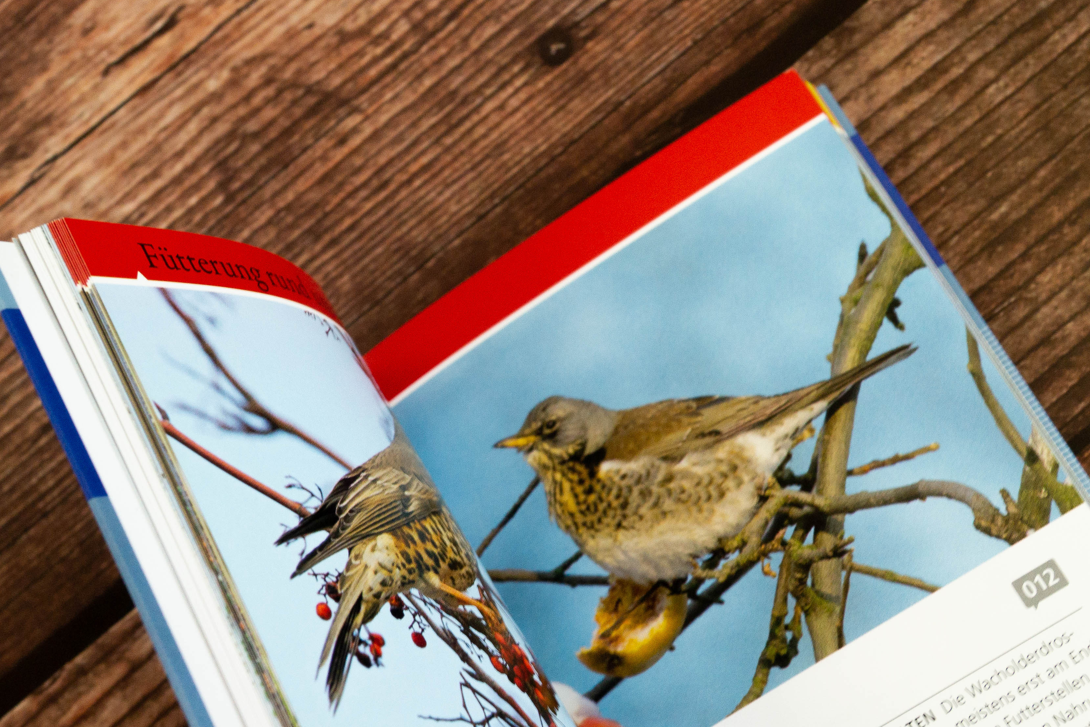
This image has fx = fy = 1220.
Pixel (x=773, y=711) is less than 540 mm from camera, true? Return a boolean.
true
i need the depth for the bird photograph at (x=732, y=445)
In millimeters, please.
I'd estimate 264 mm.
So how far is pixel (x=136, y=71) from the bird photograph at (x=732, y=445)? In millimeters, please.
I get 176 mm.
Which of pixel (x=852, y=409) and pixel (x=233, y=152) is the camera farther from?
Pixel (x=233, y=152) is further away.
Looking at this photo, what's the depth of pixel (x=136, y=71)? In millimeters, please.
I'd say 307 mm.
